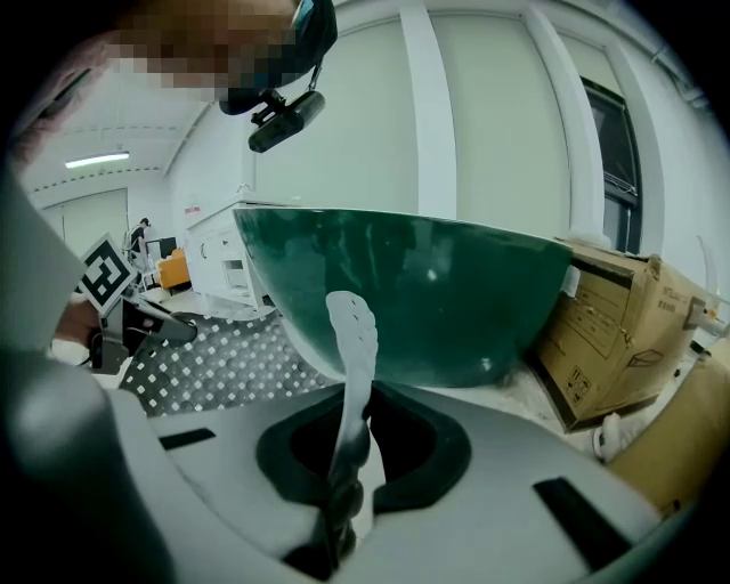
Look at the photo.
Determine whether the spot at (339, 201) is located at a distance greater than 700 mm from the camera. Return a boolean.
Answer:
True
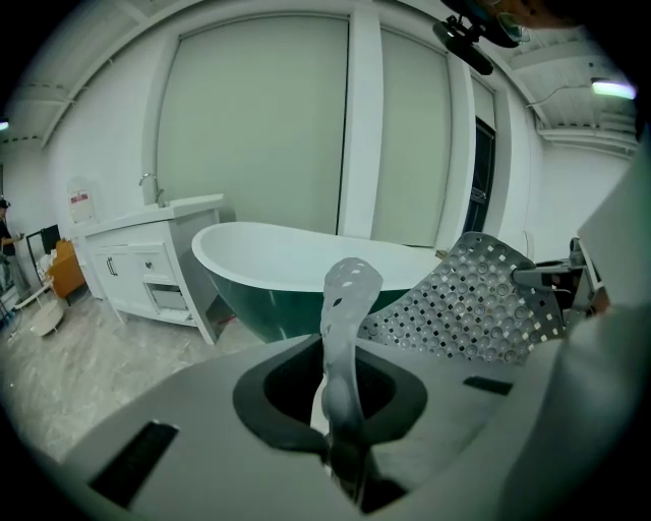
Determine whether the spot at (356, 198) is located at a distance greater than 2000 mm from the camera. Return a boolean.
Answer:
False
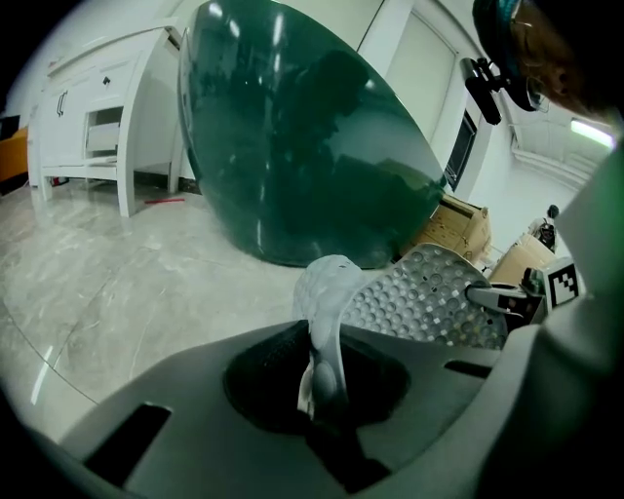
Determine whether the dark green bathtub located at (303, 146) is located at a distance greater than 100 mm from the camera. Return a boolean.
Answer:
True
